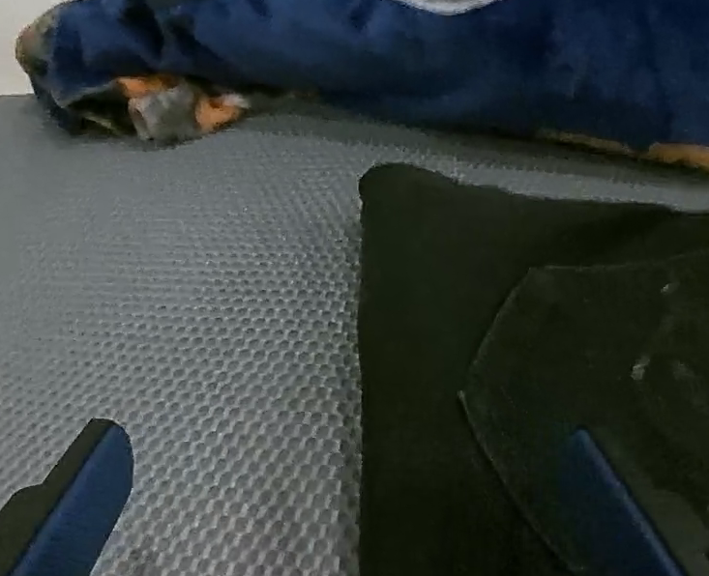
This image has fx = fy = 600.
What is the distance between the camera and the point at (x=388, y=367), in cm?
~20.2 centimeters
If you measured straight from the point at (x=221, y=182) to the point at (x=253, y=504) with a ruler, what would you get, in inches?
~7.1 inches
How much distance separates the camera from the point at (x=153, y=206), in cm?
~29.1 centimeters
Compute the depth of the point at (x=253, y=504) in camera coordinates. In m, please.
~0.182 meters
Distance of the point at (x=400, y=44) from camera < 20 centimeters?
no
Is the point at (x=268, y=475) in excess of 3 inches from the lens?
yes
